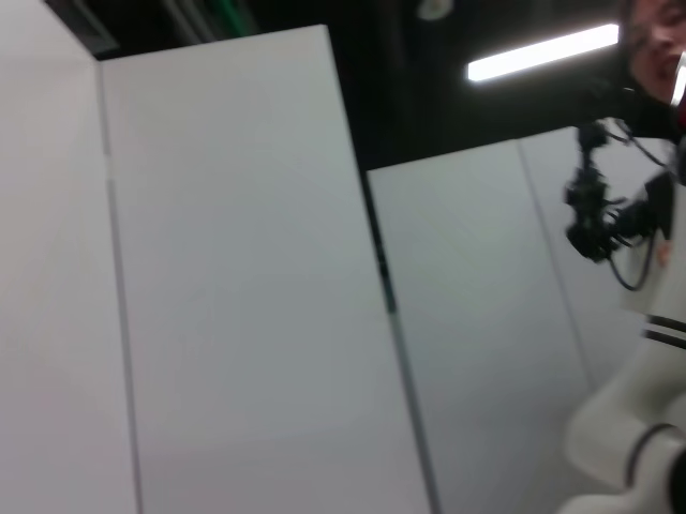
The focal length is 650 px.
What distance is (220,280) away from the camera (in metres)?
0.923

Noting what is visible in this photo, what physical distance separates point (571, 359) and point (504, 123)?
3.193 m

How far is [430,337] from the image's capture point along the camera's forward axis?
1.328 metres

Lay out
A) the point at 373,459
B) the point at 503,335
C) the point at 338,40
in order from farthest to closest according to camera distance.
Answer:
the point at 338,40
the point at 503,335
the point at 373,459

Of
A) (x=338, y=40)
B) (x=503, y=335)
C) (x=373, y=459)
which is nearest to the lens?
(x=373, y=459)

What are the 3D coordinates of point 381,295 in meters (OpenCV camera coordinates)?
(0.062, 0.048, 0.897)

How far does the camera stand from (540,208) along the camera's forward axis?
1403mm

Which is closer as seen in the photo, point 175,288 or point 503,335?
point 175,288

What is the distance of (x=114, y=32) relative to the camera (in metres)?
3.251

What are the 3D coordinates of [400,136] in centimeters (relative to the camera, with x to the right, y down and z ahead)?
(42.1, -80.8, 426.3)

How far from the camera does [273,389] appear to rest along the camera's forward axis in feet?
2.833

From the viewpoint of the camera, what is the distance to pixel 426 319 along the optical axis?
134.3 cm

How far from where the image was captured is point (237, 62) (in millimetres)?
1064

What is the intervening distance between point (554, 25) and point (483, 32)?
47.2cm

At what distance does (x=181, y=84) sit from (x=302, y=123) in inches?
8.35

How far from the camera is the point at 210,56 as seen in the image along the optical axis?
3.516 ft

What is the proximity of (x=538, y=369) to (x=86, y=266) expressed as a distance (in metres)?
0.864

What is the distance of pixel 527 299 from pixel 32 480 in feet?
3.217

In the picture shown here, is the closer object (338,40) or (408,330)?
(408,330)

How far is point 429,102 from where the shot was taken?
4.295m

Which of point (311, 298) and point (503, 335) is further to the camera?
point (503, 335)

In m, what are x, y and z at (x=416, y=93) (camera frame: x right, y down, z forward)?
(0.530, -1.097, 4.310)

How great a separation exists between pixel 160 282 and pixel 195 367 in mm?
137
